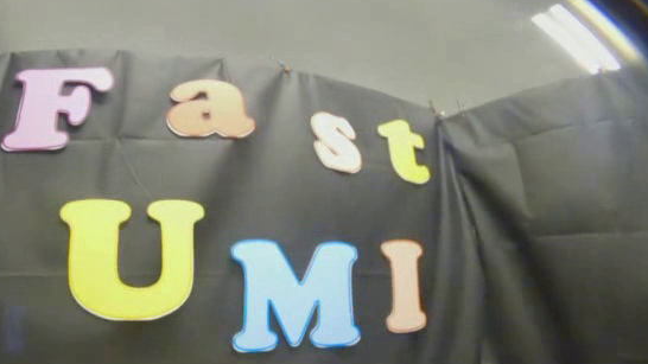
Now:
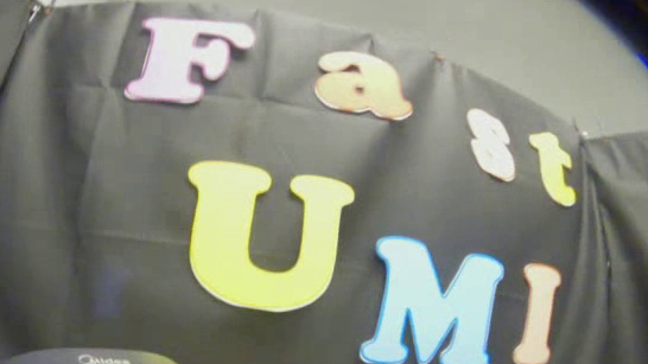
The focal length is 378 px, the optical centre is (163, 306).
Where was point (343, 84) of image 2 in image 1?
[192, 112]
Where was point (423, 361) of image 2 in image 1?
[294, 342]
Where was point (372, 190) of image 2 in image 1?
[223, 203]
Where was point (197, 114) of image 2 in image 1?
[64, 158]
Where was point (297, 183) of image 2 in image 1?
[153, 208]
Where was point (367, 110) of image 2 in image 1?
[213, 133]
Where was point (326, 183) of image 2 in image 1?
[179, 204]
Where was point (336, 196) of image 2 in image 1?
[188, 214]
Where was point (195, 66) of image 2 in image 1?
[61, 114]
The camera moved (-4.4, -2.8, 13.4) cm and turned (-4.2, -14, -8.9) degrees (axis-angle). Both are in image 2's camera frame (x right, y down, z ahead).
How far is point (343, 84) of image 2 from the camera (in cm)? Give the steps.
In image 1: (192, 112)
Lens distortion: too large to triangulate
Depth ~ 67.5 cm
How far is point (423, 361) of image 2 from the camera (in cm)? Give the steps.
In image 1: (294, 342)
Lens distortion: too large to triangulate
Depth ~ 70.5 cm
